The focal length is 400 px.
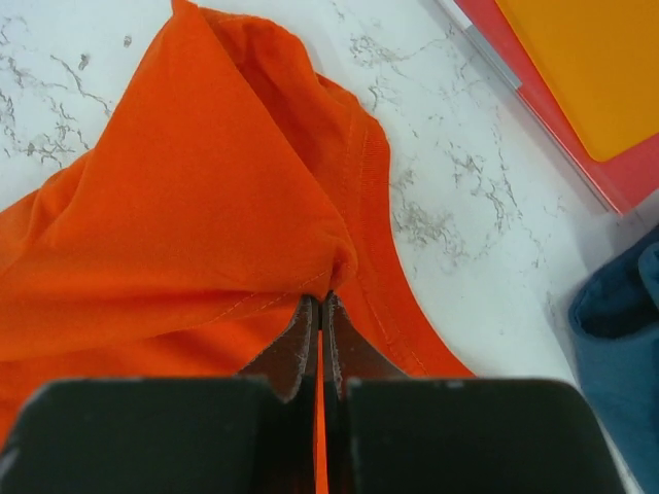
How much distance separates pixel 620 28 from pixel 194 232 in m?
0.242

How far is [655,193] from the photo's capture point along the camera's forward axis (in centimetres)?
22.5

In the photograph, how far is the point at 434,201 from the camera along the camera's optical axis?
0.222 metres

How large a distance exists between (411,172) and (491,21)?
0.089 meters

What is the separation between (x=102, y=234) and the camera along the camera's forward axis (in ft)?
0.514

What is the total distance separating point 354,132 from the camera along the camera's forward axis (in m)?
0.204

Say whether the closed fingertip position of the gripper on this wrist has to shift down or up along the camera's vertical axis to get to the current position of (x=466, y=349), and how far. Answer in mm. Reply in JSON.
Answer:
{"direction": "down", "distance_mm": 34}

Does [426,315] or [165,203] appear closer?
[165,203]

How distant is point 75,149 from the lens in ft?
0.721

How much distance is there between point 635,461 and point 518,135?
0.186 metres

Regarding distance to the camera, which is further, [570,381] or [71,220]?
[570,381]

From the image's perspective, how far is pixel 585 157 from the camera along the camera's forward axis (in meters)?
0.207

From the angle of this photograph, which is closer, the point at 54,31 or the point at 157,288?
the point at 157,288

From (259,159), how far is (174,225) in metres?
0.043

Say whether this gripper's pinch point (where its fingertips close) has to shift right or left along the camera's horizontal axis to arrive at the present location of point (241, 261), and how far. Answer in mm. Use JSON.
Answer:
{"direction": "left", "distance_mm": 32}

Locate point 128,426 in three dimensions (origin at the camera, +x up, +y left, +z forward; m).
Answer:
(-0.014, 0.016, 0.031)

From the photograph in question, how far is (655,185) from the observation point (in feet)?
0.677

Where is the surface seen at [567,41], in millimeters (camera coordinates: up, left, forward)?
(109, -127, 210)

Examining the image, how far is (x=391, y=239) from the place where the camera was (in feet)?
0.701

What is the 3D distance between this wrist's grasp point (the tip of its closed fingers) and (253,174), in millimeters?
58

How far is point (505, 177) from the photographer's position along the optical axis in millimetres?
224

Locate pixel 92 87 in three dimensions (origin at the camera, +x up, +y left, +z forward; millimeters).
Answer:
(89, 131, 222)

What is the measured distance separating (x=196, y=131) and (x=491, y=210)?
159mm

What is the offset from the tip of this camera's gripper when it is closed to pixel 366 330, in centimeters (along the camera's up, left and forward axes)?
(-2.1, -2.1, 5.3)

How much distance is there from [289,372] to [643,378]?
20.7cm
